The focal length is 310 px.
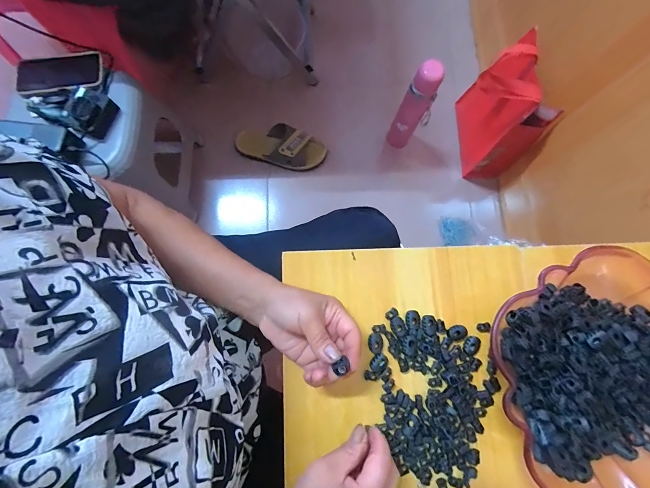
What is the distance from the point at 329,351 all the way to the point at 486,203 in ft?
2.872

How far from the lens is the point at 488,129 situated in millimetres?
855

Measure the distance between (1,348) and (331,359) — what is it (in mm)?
227

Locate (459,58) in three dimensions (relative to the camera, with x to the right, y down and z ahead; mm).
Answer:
(506, -696, 1177)

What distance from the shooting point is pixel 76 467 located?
0.513 feet

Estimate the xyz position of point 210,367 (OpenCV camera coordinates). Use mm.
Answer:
(-90, 97, 246)

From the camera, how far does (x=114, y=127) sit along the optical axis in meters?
0.622

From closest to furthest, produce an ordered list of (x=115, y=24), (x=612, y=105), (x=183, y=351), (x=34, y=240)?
(x=34, y=240) < (x=183, y=351) < (x=612, y=105) < (x=115, y=24)

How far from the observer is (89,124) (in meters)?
0.593

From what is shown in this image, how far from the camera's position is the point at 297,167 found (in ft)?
2.994

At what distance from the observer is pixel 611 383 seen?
0.335m

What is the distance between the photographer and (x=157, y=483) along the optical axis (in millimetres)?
189

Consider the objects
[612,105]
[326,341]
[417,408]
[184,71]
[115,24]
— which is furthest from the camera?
[184,71]

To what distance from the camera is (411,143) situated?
94.0cm

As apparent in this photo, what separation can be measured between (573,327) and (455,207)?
670 mm

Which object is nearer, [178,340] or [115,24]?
[178,340]

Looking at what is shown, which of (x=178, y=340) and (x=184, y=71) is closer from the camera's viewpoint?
(x=178, y=340)

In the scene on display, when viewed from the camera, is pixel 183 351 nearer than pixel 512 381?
Yes

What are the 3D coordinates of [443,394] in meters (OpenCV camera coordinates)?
(0.133, 0.169, 0.351)

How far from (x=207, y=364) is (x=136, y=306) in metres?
0.069

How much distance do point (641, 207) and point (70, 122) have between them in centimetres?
103.1

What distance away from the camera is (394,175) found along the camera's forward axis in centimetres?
93.4

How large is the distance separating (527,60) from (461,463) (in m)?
0.821
